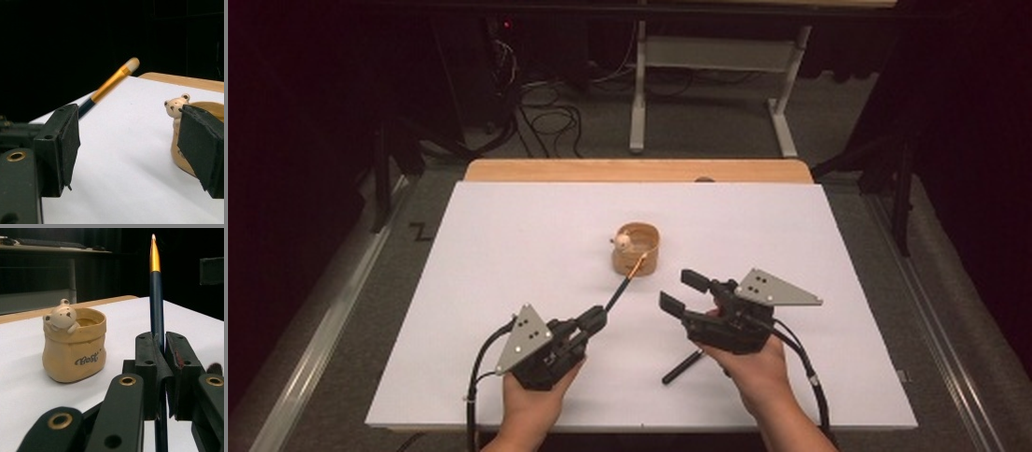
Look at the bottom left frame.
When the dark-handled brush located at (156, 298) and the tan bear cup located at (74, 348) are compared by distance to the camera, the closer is the dark-handled brush.
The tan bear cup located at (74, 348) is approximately 7cm in width.
